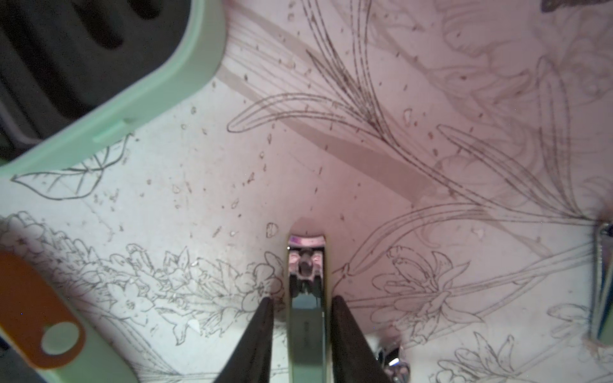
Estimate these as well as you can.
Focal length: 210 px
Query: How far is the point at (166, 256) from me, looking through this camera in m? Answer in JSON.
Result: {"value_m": 0.097}
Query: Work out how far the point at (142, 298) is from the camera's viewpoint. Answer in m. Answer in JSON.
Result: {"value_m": 0.100}
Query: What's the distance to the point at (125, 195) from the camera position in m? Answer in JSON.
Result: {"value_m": 0.093}
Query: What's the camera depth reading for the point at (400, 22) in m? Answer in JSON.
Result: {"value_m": 0.080}
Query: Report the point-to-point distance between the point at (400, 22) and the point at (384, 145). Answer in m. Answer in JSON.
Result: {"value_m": 0.042}
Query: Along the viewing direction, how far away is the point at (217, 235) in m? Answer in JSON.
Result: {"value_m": 0.094}
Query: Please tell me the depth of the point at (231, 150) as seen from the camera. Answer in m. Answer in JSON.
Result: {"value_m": 0.089}
